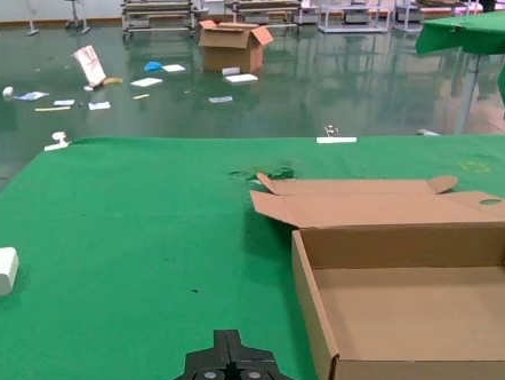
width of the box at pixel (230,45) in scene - 0.36 meters.
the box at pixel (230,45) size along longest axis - 0.56 meters.
